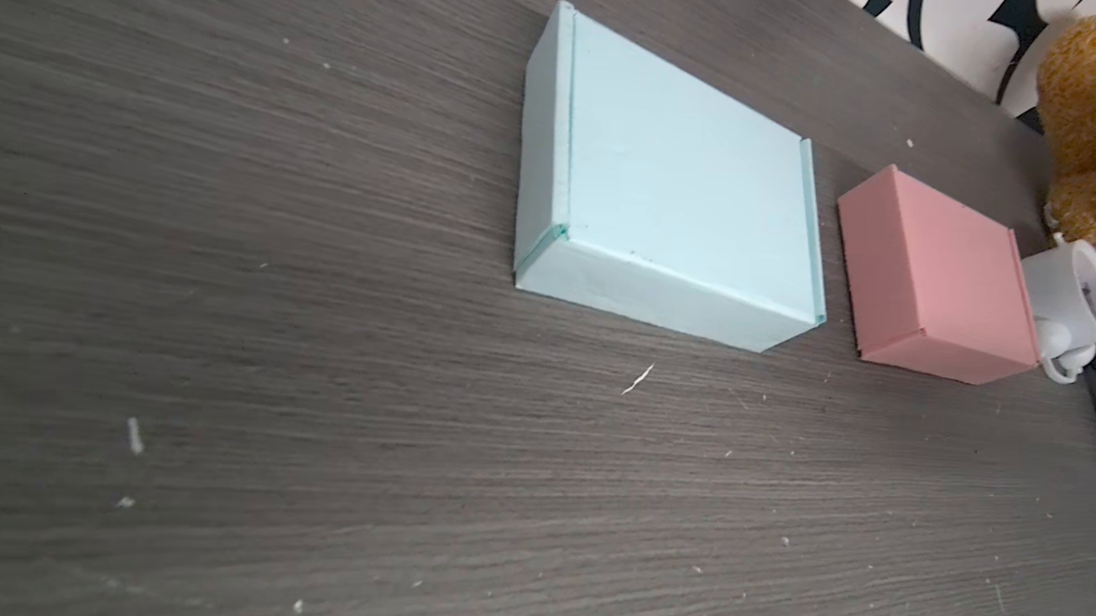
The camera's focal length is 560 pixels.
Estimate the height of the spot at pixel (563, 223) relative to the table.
4.3 centimeters
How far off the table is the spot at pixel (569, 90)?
4.2 centimeters
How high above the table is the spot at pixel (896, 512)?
0.0 centimeters
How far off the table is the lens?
20.9 centimeters
